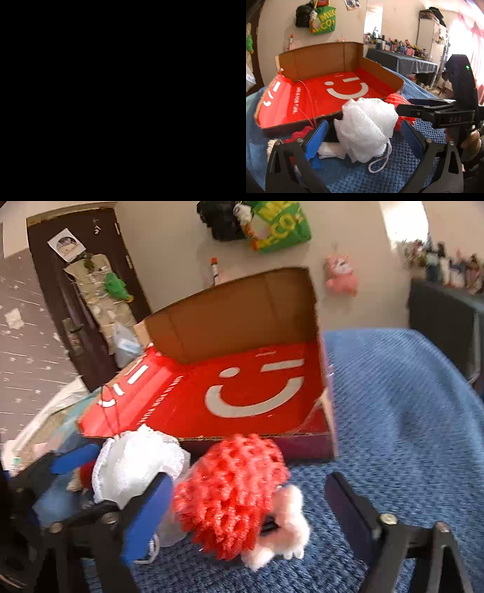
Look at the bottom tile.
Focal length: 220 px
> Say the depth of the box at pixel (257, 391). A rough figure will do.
27 cm, roughly.
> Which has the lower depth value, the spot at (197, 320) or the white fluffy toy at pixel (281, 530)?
It looks like the white fluffy toy at pixel (281, 530) is nearer.
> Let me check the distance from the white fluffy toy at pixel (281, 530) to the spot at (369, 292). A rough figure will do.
Roughly 129 cm in a straight line.
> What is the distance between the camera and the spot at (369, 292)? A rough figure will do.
It's about 96 cm away.
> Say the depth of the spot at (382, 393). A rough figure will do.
Somewhere near 20 cm.
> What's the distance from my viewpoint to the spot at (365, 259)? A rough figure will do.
About 85 cm from the camera.
